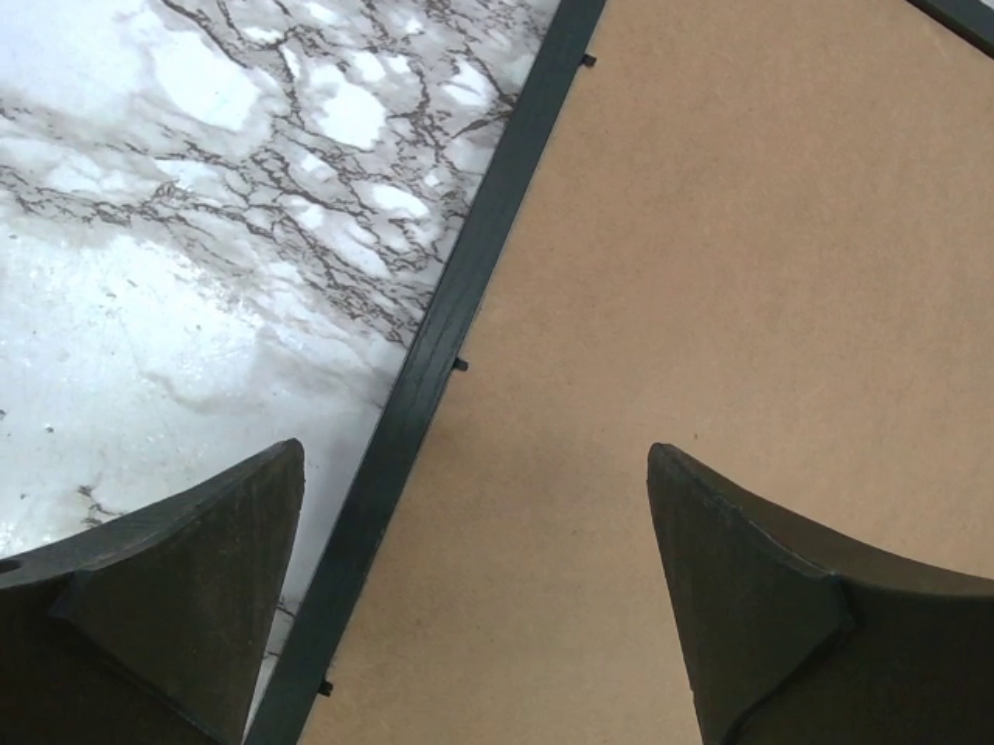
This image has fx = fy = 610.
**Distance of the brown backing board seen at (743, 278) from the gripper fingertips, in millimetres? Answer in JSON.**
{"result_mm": 161}

